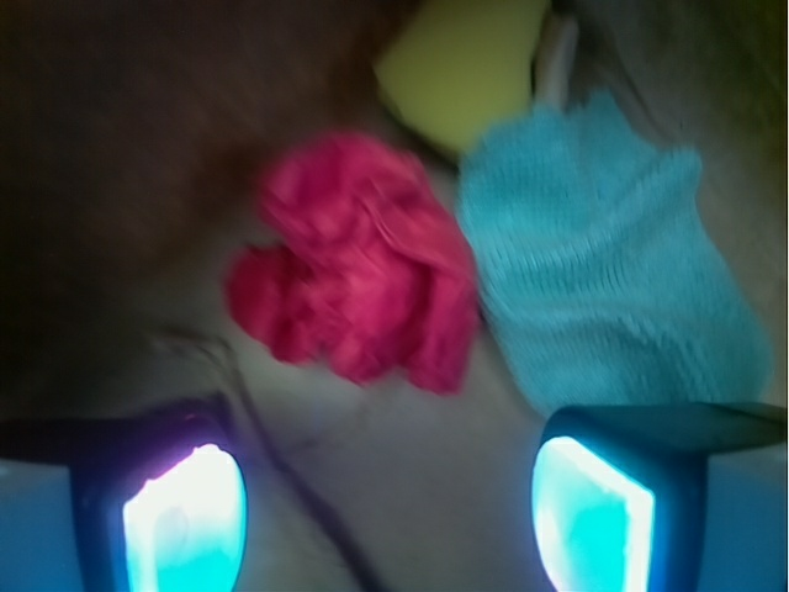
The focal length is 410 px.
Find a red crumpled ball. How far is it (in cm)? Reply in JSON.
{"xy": [359, 278], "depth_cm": 9.0}
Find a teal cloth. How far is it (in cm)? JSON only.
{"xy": [603, 273], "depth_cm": 10.9}
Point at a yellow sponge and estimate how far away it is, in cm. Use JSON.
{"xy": [462, 68], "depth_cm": 10.8}
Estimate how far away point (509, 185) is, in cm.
11.5
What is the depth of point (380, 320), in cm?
9.0
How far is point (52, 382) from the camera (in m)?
0.127
